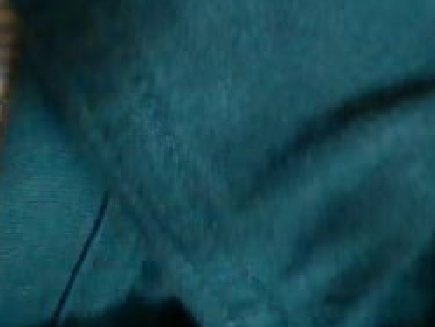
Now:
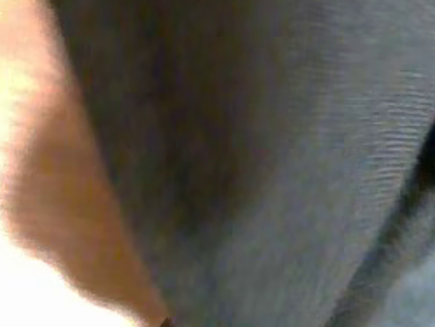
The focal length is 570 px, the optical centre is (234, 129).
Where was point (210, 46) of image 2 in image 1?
out of view
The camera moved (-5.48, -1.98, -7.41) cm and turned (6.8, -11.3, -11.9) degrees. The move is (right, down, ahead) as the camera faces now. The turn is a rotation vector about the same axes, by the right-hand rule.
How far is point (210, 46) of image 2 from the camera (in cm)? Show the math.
In image 1: out of view, so can't triangulate
Depth: about 14.7 cm
